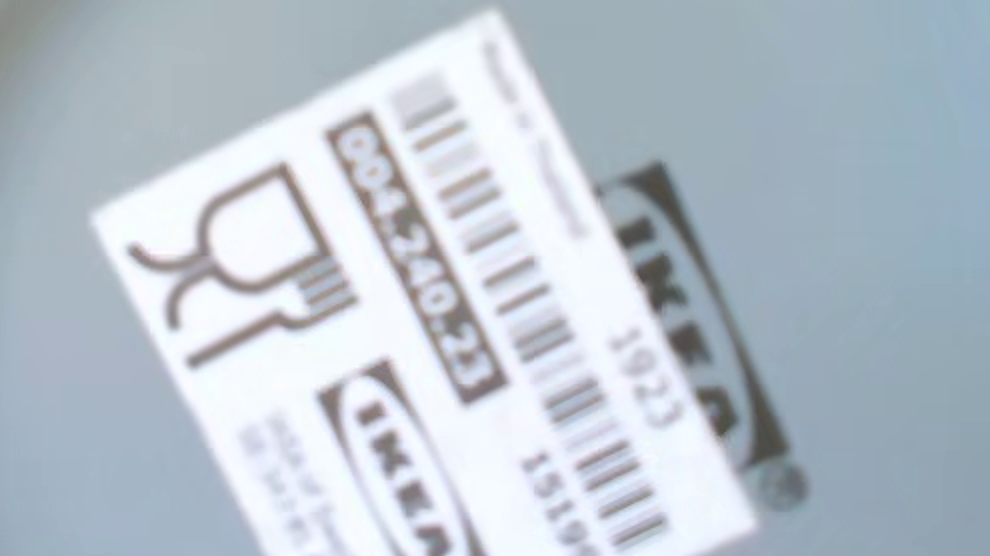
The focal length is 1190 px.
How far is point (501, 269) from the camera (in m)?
0.07
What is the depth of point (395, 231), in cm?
6.6
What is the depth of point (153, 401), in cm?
6.6
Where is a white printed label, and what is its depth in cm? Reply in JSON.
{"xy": [387, 291], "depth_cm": 6.6}
